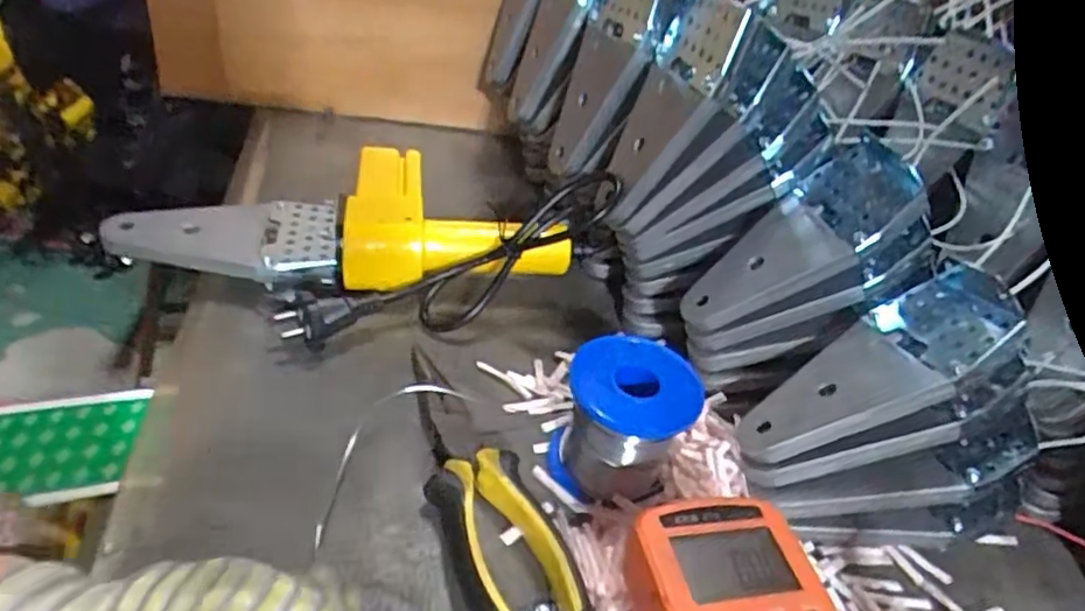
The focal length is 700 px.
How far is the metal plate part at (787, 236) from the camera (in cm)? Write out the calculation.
Opposite edges: (701, 331), (906, 161)
Physical size parallel to the image plane ≈ 14.2 cm
Size in pixels = √((906 - 701)² + (331 - 161)²) = 266 px
Depth = focal length · physical size / size in pixels = 700 · 14.2 / 266 = 37.4 cm
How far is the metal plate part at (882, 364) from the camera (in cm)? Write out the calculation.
Opposite edges: (744, 447), (1016, 299)
Physical size parallel to the image plane ≈ 15.0 cm
Size in pixels = √((1016 - 744)² + (447 - 299)²) = 310 px
Depth = focal length · physical size / size in pixels = 700 · 15.0 / 310 = 33.9 cm
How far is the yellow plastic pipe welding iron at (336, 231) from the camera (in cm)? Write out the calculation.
Opposite edges: (103, 246), (572, 246)
Physical size parallel to the image plane ≈ 29.9 cm
Size in pixels = 572 - 103 = 469 px
Depth = focal length · physical size / size in pixels = 700 · 29.9 / 469 = 44.6 cm
